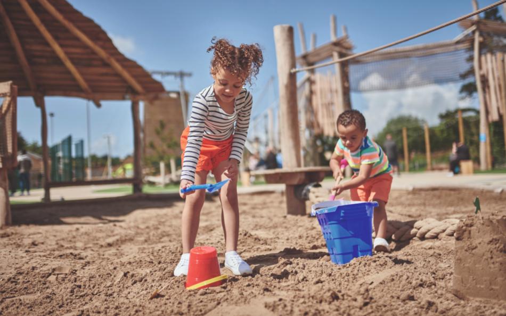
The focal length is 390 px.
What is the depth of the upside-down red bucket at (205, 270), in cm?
202.9
